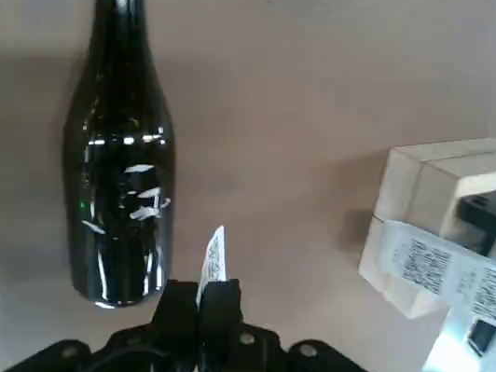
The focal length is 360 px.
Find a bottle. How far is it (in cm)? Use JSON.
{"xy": [117, 130], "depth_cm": 25.3}
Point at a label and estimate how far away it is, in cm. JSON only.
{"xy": [472, 282], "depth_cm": 33.5}
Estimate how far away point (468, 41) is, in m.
0.428
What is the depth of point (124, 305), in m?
0.290
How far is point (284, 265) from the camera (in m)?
0.469
